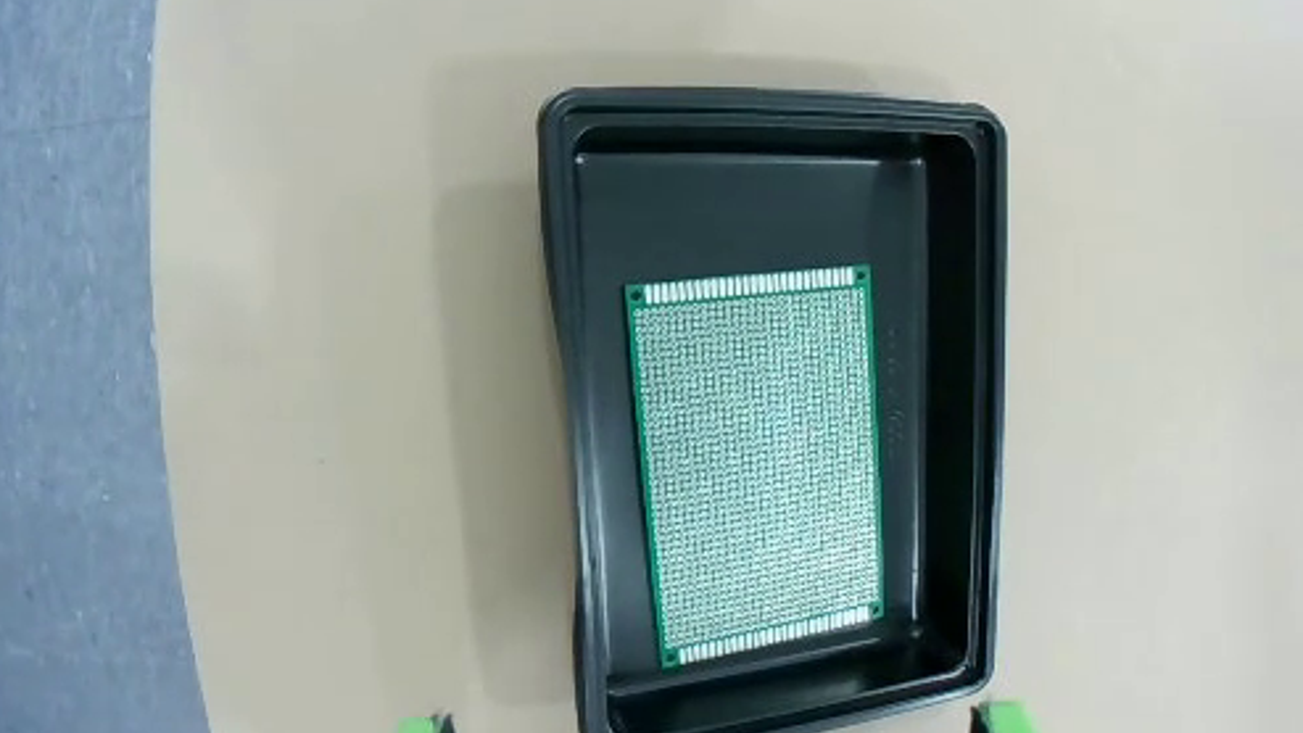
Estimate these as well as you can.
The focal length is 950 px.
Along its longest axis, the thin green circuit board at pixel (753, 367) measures 12 centimetres.
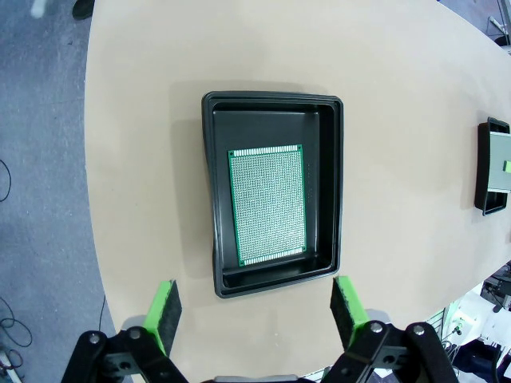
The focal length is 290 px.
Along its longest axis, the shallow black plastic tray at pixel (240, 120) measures 19 centimetres.
